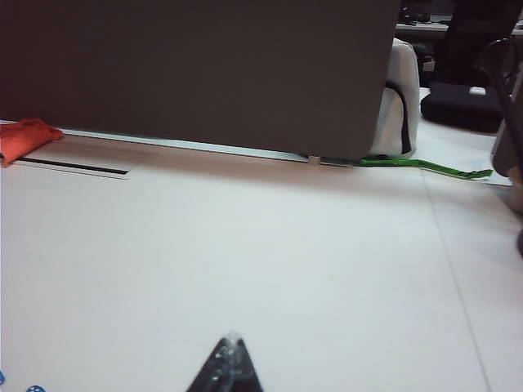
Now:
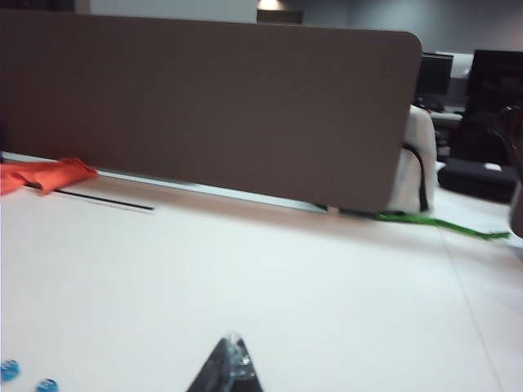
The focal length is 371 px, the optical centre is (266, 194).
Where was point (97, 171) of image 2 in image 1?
[61, 131]
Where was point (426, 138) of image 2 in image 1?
[409, 74]
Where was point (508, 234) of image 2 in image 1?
[490, 172]
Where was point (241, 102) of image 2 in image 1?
[208, 47]
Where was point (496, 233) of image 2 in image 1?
[477, 172]
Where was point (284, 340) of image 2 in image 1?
[269, 315]
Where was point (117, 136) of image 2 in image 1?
[76, 92]
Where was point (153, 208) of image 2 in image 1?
[127, 172]
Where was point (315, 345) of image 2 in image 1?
[299, 317]
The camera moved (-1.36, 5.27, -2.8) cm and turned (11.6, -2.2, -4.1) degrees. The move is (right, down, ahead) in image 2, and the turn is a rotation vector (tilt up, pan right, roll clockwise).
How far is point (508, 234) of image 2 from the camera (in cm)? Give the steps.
Match in image 1: (490, 172)
Lens distortion: small
Without the rotation = (490, 172) rotated by (-11.6, 2.2, 4.1) degrees = (511, 265)
Disparity in y = 265 - 234 = 31 px
Pixels from centre = 265 - 194 = 71 px
Depth = (focal length * move down - pixels from centre * move ahead) / disparity = (371 * 5.27 - 71 * (-2.8)) / 31 = (1955.17 - (-198.8)) / 31 = 2153.97 / 31 = 69.5 cm
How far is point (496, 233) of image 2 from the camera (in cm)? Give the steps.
Match in image 1: (477, 172)
Lens distortion: small
Without the rotation = (477, 172) rotated by (-11.6, 2.2, 4.1) degrees = (498, 264)
Disparity in y = 264 - 233 = 31 px
Pixels from centre = 264 - 194 = 70 px
Depth = (focal length * move down - pixels from centre * move ahead) / disparity = (371 * 5.27 - 70 * (-2.8)) / 31 = (1955.17 - (-196)) / 31 = 2151.17 / 31 = 69.4 cm
